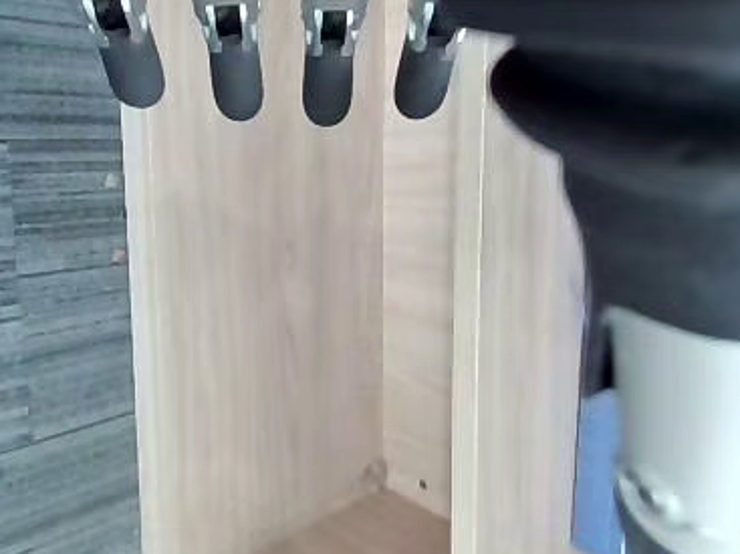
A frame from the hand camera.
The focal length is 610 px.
the spot at pixel [178, 89] distance from lens (cm)	61
direct distance the spot at pixel [386, 144]–the spot at pixel [93, 381] (cm)	47
the spot at pixel [142, 484] distance from lens (cm)	72
the spot at pixel [93, 381] distance from viewpoint (cm)	66
the spot at pixel [700, 546] depth from viewpoint (cm)	7
